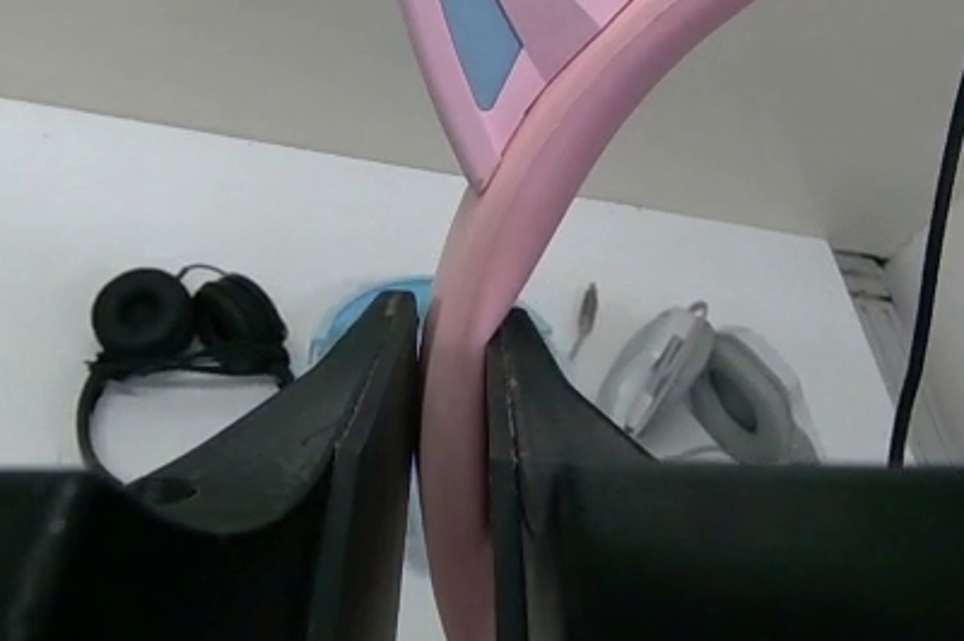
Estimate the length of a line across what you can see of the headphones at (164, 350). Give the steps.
Physical size ≈ 13.8 cm
Edges: (79, 396), (266, 296)
Size in the image = √((266 - 79)² + (396 - 296)²) = 212 px
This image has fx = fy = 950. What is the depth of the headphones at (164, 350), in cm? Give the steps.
Distance = focal length × physical size / size in the image = 950 × 13.8 / 212 = 61.8 cm
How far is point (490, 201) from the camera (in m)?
0.129
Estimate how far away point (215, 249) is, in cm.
75.8
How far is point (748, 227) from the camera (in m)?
1.001
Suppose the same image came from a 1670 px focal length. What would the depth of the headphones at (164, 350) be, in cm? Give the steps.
Distance = focal length × physical size / size in the image = 1670 × 13.8 / 212 = 108.7 cm
